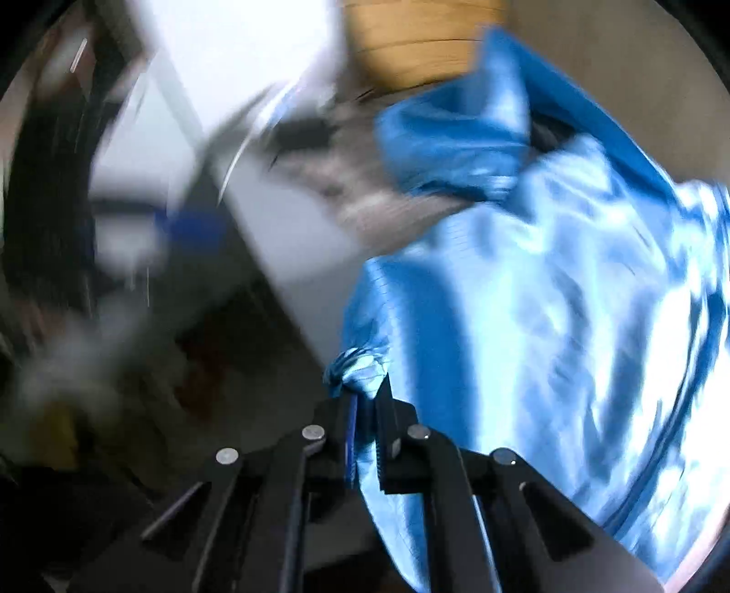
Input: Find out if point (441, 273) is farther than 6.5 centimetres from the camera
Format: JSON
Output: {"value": true}
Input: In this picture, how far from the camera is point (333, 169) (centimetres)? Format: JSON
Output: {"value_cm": 28.2}
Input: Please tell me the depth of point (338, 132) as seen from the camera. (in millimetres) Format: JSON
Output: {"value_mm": 322}
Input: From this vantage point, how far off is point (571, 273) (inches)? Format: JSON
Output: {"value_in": 6.9}
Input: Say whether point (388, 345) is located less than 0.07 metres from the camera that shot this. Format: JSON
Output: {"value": false}
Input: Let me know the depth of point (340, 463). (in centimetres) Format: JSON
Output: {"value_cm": 6.6}
